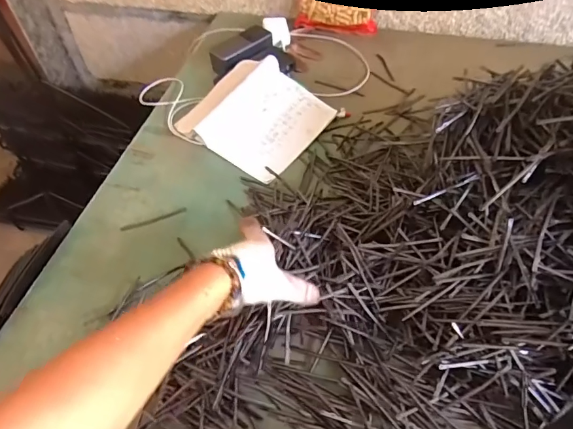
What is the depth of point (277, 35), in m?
0.886
